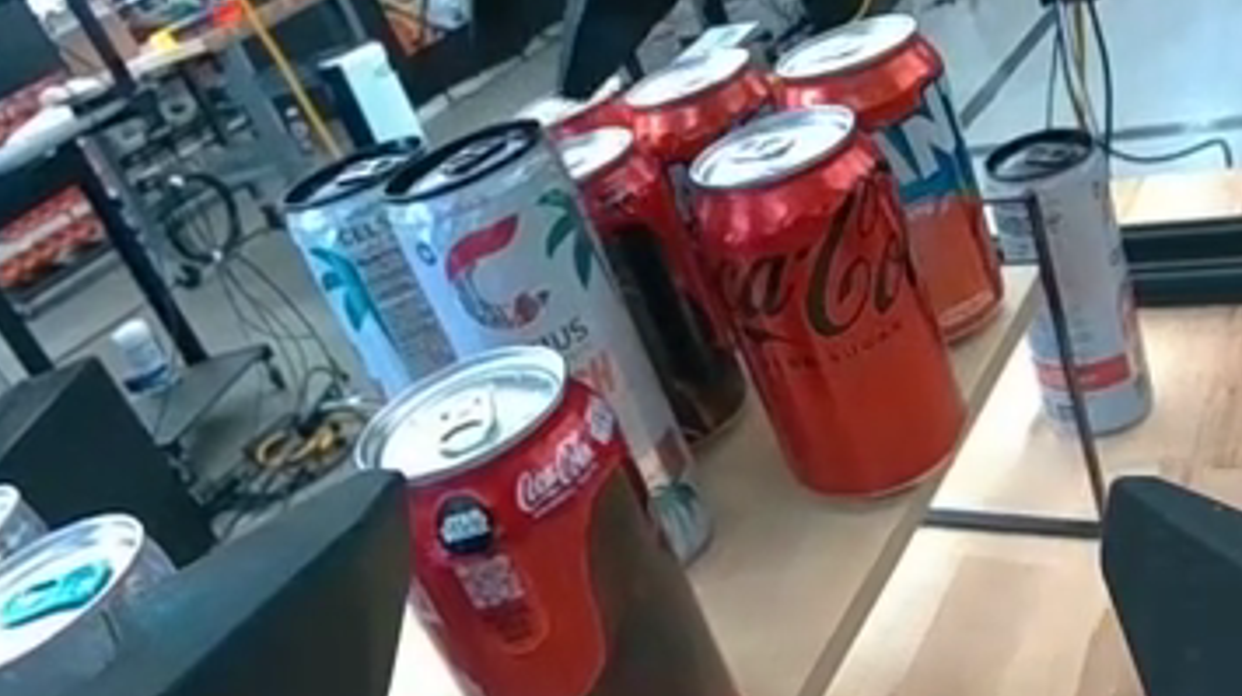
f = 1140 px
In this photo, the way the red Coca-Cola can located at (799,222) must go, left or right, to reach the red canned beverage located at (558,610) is left.
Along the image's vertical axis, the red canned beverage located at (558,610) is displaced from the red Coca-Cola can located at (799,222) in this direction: down.
